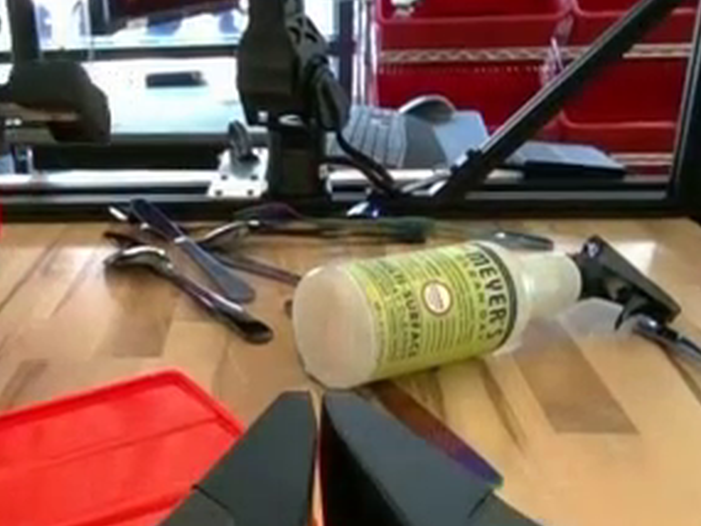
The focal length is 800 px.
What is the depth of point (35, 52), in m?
1.288
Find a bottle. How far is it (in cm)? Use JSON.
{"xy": [407, 313], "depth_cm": 44.0}
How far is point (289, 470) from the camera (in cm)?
8.0
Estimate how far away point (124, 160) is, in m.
1.271
